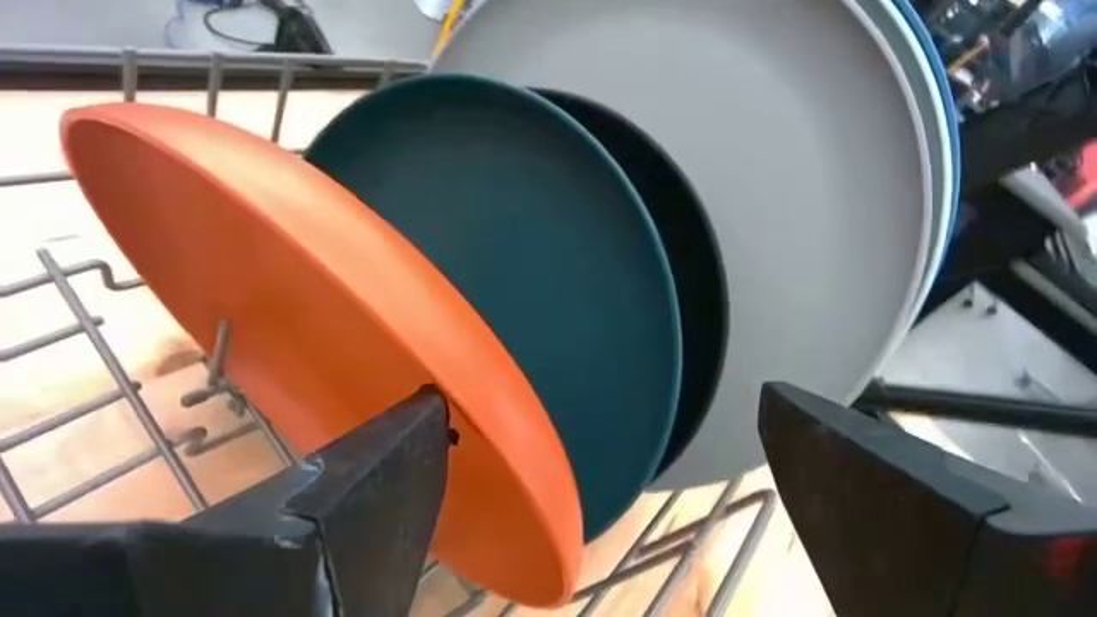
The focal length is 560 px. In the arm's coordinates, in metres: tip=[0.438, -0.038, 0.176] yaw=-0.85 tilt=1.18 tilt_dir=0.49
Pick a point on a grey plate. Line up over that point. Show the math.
Grey plate: pixel (791, 134)
Going straight down, the gripper lands: below the image
Gap right in the image ≈ 0.084 m
Gap up in the image ≈ 0.144 m
Image right, in the arm's axes = (cos(yaw), sin(yaw)) = (cos(-0.85), sin(-0.85)) = (0.660, -0.751)
Image up, in the arm's axes = (-sin(yaw), cos(yaw)) = (0.751, 0.660)
Move = gap right × image right + gap up × image up = 0.084 × (0.660, -0.751) + 0.144 × (0.751, 0.660) = (0.164, 0.032) m
Goal = tip + move = (0.438, -0.038) + (0.164, 0.032) = (0.602, -0.006) m
Length of the move = √(0.164² + 0.032²) = 0.167 m
Lined up before the move (within 0.02 m)? 0.167 ≥ 0.02, so no
